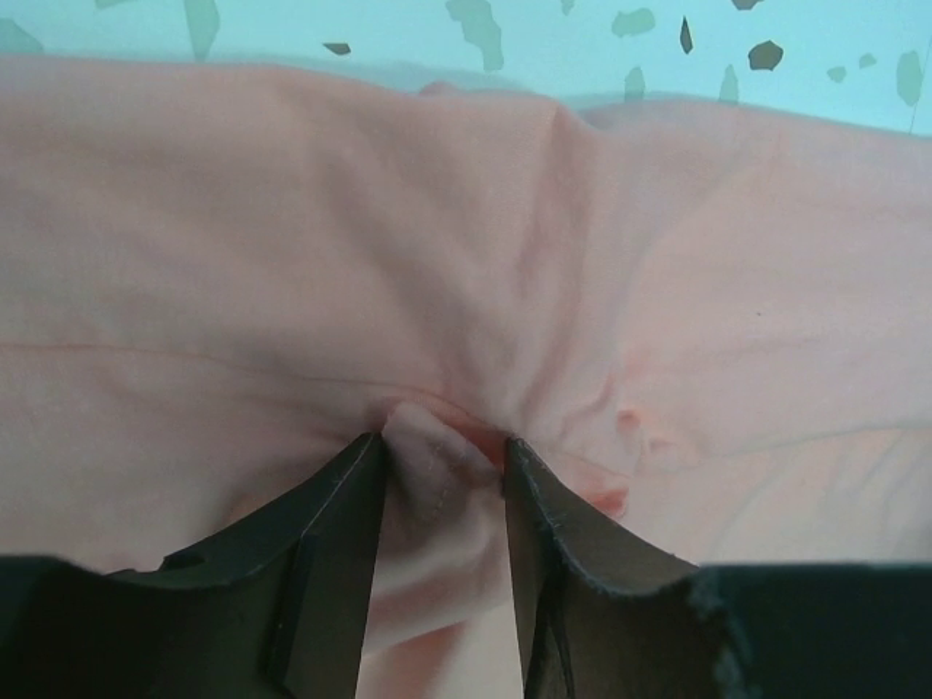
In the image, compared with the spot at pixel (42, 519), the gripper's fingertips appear higher.
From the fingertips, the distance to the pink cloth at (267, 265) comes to 6 cm.
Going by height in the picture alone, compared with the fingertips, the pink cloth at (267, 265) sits higher.
